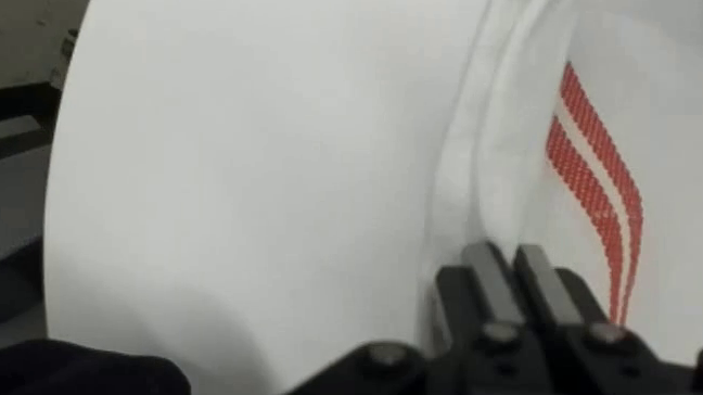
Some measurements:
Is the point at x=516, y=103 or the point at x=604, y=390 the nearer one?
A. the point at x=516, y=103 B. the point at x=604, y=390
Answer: B
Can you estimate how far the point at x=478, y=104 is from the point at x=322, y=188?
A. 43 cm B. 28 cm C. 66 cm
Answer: B
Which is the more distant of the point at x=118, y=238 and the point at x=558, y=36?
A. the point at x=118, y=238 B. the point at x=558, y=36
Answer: A
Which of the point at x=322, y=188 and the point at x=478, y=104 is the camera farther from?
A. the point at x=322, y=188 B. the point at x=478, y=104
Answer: A
